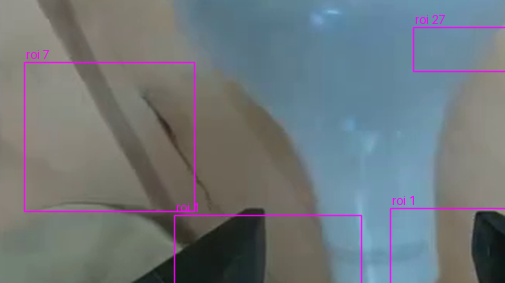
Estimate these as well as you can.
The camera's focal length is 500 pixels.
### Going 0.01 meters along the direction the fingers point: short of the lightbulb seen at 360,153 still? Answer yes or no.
Yes.

